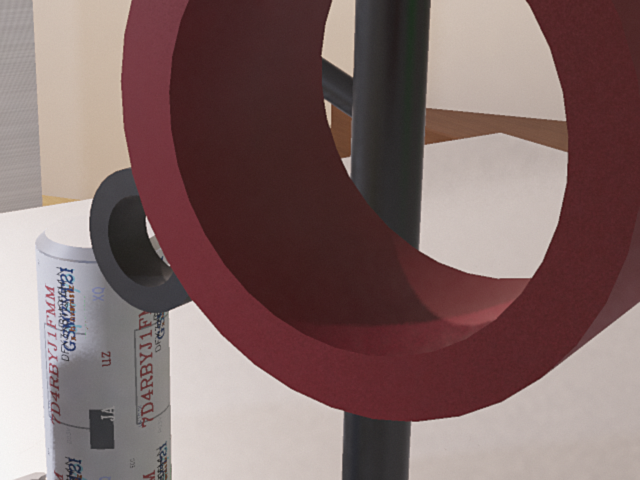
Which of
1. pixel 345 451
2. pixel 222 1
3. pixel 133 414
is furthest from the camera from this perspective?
pixel 133 414

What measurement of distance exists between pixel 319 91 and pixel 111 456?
0.977 ft

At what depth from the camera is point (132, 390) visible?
0.522m

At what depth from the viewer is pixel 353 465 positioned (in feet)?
1.294

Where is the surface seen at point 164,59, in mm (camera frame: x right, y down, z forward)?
(-27, -32, 228)

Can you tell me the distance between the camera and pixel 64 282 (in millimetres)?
506

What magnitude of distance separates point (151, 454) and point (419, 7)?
259mm

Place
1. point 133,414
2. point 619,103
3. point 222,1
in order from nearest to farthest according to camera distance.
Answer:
point 619,103
point 222,1
point 133,414

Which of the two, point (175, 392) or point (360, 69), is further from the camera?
point (175, 392)

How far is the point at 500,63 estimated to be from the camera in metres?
3.083

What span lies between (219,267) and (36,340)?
1.800ft

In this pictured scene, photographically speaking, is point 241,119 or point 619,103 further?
point 241,119

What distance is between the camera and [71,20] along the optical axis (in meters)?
3.446

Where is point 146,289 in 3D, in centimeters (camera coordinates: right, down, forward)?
(-5.9, 1.7, 44.2)

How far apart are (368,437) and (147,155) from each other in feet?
0.578

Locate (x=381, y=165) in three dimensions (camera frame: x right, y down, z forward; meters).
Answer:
(0.017, -0.021, 0.362)

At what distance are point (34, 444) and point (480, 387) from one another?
1.523 feet

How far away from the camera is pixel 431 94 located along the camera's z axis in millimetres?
3164

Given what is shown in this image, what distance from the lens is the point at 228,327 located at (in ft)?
0.771

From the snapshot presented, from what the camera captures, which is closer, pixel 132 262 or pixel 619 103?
pixel 619 103

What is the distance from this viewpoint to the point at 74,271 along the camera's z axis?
0.503m

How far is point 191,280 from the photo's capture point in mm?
237

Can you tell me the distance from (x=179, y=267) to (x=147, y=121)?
2.7cm
